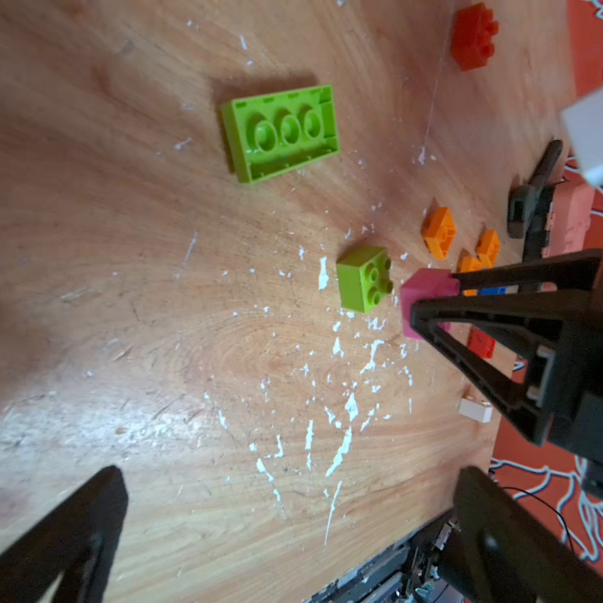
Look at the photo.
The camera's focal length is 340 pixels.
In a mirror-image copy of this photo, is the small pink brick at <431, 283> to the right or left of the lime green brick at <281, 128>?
left
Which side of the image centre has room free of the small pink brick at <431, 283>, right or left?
left
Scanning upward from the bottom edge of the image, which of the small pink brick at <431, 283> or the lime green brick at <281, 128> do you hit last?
the lime green brick
